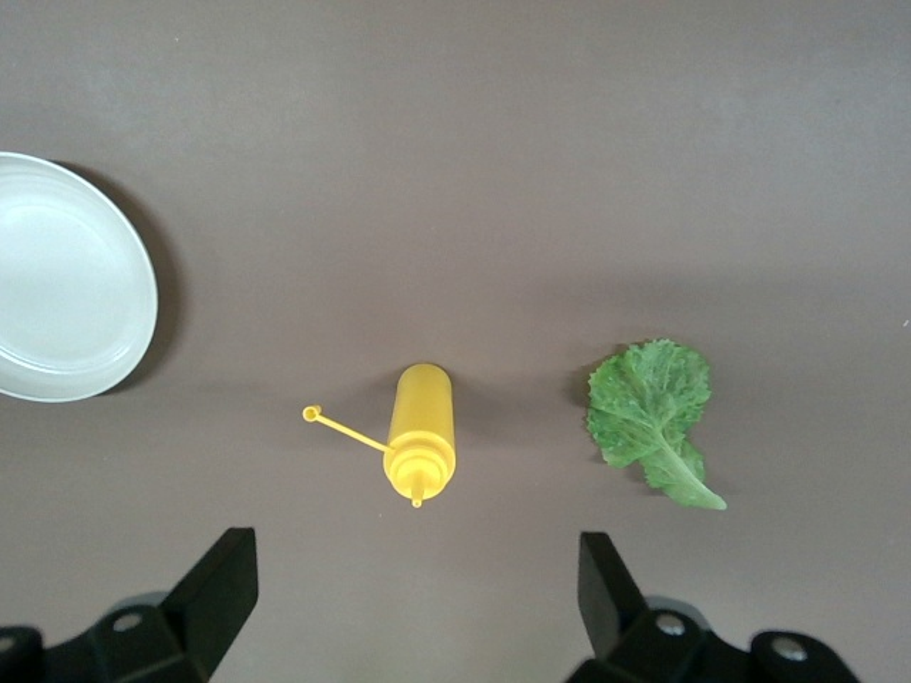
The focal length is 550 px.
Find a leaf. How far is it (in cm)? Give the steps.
Position in the image: (649, 392)
Opposite edges: (641, 344), (659, 488)
Size in the image = sqrt((659 - 641)**2 + (488 - 344)**2) = 145 px
Real size ~ 13.5 cm
Distance = focal length * real size / size in the image = 550 * 13.5 / 145 = 51.2 cm
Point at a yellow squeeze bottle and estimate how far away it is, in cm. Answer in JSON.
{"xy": [419, 456], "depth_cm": 34.7}
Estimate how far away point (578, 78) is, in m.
0.419
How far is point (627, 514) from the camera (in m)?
0.536
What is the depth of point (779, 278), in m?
0.469
